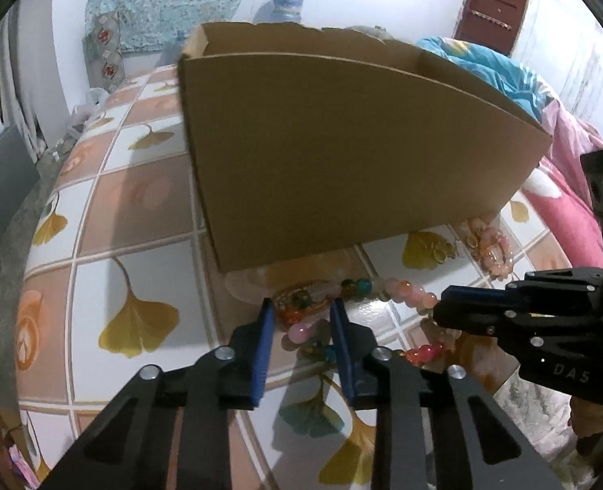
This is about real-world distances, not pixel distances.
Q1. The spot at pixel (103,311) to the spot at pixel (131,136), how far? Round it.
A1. It comes to 8 in.

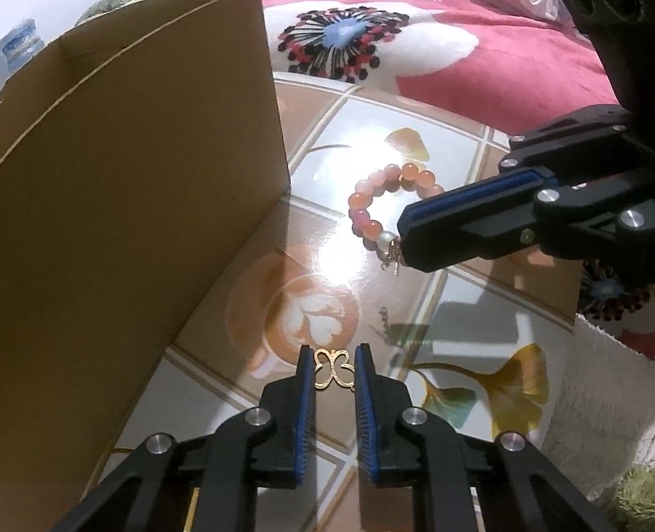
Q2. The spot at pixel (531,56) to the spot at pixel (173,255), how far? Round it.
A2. It comes to 13 in.

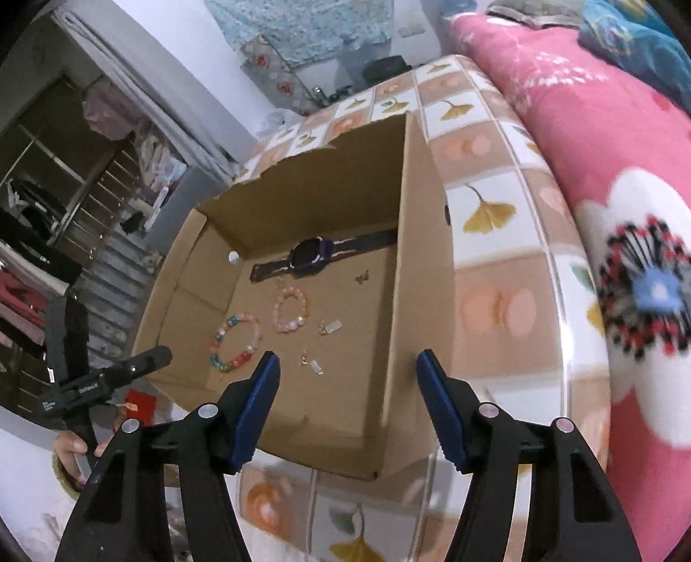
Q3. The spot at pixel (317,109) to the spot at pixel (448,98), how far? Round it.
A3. It comes to 72 in.

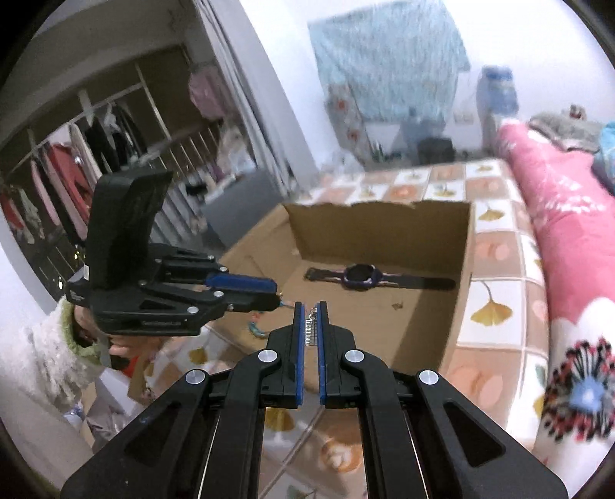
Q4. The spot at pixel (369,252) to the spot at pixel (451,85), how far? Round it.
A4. It comes to 74 in.

